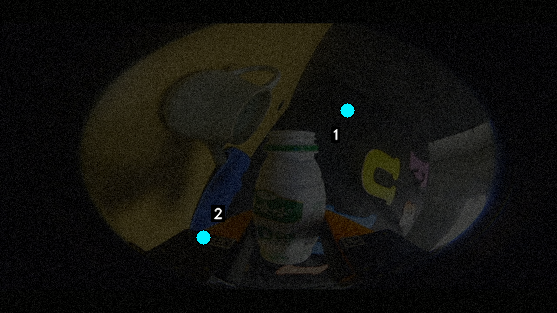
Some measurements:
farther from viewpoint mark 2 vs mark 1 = mark 1
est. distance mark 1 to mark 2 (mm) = 770
